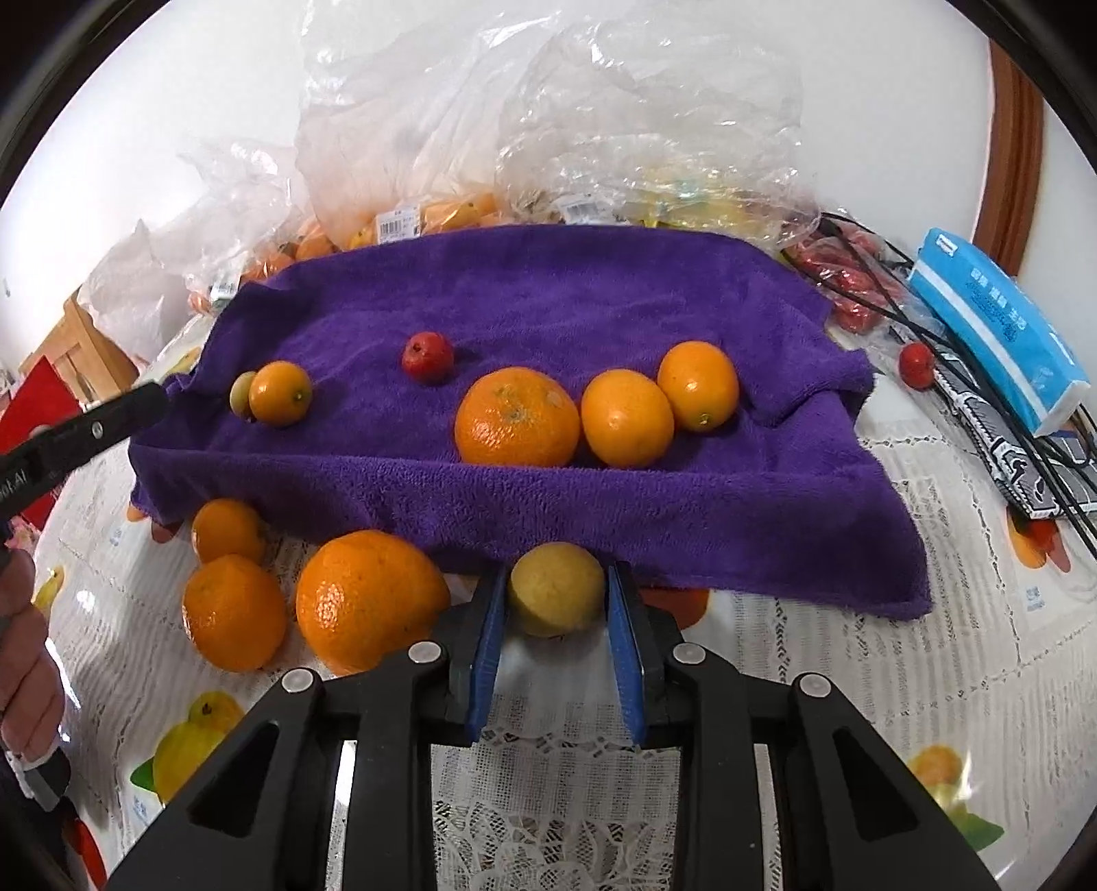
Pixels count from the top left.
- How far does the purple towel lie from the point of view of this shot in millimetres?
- 243 millimetres
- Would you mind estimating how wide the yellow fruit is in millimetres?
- 25 millimetres
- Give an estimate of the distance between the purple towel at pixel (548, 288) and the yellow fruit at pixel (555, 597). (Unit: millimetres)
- 199 millimetres
